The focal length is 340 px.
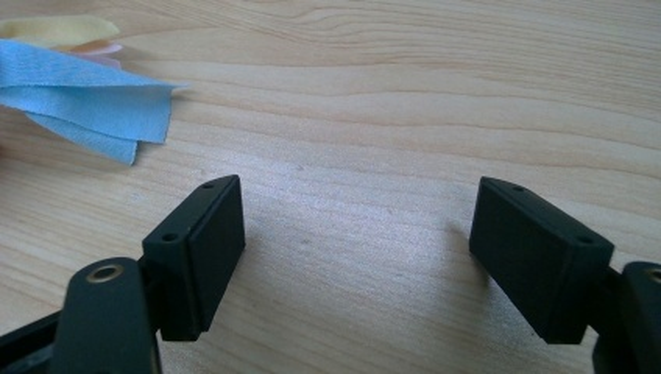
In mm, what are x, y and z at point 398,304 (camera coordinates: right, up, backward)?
(19, -33, -94)

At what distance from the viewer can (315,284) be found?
0.096 meters

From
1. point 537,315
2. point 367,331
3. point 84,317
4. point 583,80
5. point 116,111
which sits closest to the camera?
point 84,317

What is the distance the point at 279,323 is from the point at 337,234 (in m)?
0.030

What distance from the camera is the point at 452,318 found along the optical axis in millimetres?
92

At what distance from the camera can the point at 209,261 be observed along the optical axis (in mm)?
67

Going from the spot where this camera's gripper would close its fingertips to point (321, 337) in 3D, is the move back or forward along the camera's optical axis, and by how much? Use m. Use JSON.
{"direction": "back", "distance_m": 0.023}

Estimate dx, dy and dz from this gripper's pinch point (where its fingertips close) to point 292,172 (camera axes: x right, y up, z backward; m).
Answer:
(-0.021, 0.011, -0.002)

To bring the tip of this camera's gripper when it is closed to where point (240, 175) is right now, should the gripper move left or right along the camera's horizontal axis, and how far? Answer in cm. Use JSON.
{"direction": "left", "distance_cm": 3.9}

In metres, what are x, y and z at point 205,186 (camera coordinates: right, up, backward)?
(-0.030, 0.000, -0.081)

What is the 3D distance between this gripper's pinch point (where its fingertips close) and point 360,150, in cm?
2.0

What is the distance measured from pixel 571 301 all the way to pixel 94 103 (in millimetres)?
136

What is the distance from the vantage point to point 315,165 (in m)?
0.115

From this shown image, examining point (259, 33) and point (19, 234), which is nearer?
point (19, 234)

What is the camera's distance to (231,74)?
137 millimetres

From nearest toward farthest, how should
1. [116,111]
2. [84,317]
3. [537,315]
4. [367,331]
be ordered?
[84,317] → [537,315] → [367,331] → [116,111]

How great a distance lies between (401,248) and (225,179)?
5.4 cm

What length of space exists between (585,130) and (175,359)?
0.152 m

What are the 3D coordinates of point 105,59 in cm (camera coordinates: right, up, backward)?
(-7.9, 4.5, -11.8)

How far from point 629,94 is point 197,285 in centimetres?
16.6

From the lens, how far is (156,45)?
0.475 ft

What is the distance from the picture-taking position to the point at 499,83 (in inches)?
5.26

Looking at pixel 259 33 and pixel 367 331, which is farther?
pixel 259 33

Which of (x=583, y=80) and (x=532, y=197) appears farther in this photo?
(x=583, y=80)

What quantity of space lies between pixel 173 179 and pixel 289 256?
48mm

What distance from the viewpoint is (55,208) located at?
4.28 inches

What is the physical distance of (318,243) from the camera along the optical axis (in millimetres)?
102
